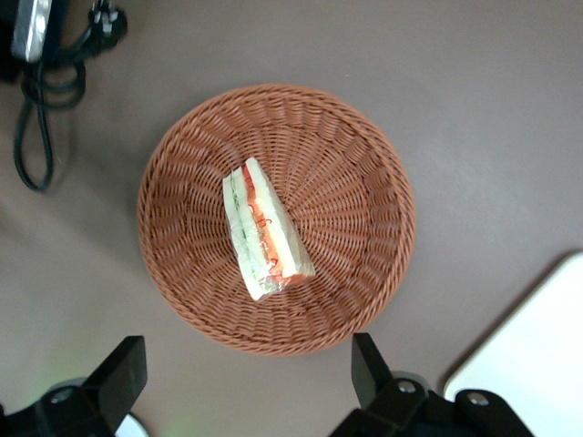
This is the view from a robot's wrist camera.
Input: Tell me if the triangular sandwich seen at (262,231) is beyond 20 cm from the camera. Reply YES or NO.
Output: YES
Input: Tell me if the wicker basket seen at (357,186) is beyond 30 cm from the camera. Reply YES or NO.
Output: YES
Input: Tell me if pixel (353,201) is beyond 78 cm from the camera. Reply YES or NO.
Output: NO
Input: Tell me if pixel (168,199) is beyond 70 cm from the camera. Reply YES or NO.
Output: NO
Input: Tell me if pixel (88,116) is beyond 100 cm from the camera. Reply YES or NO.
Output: NO
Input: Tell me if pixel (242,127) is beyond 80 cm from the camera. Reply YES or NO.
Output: NO
